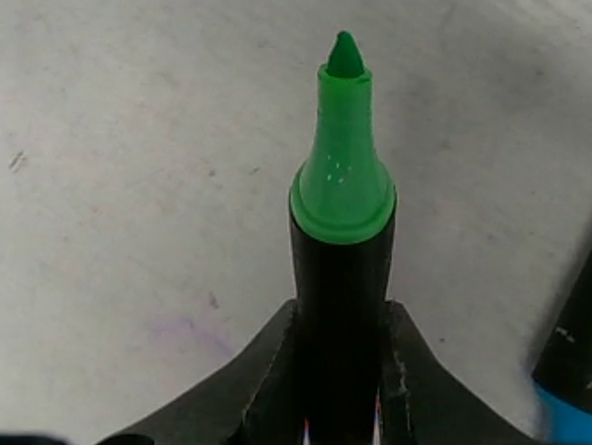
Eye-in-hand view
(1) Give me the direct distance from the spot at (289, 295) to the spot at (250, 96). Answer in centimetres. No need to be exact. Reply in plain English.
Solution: That's roughly 5 cm.
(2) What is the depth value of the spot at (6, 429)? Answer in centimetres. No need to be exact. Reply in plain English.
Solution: Around 23 cm.
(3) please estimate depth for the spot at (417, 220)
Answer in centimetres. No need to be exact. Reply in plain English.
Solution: Roughly 17 cm from the viewpoint.
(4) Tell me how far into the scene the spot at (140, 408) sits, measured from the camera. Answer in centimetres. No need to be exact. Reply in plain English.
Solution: Somewhere near 20 cm.
